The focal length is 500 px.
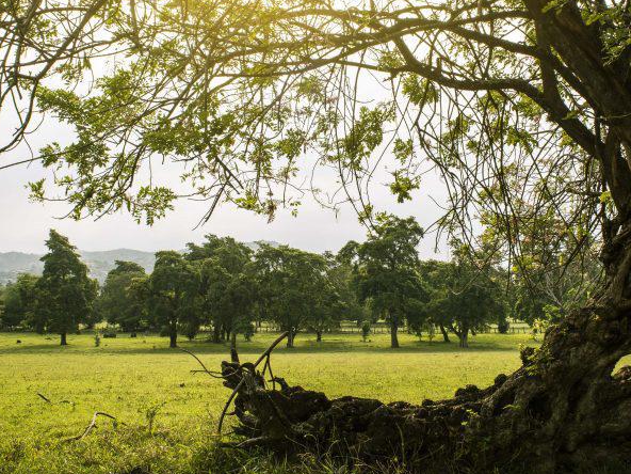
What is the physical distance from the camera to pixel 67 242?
5552 cm

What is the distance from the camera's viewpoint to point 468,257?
7.37 m

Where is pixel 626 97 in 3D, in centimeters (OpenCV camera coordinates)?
(362, -162, 556)

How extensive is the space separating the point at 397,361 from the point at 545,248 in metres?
23.5

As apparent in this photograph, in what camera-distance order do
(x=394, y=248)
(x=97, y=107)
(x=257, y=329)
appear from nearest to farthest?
(x=97, y=107)
(x=394, y=248)
(x=257, y=329)

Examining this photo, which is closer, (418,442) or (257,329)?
(418,442)

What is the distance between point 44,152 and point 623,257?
661cm

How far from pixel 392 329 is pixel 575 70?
45136 mm

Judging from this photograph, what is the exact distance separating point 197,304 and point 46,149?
45.3 metres

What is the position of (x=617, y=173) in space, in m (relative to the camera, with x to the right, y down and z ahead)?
(4.07, -0.86, 6.50)

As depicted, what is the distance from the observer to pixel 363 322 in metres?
57.8

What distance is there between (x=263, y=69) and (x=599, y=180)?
19.5 feet

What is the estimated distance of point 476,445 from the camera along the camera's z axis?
5695 mm

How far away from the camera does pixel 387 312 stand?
1938 inches

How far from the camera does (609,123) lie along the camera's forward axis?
545 centimetres

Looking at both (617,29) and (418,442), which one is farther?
(418,442)

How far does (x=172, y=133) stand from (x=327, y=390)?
45.7ft

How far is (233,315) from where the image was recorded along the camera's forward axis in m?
48.1

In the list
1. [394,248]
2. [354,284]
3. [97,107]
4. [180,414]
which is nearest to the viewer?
[97,107]

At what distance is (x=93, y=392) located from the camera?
16815 millimetres

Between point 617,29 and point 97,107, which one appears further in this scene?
point 97,107

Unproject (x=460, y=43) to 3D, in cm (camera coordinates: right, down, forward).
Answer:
(210, -278, 694)

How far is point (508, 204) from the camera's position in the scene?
250 inches
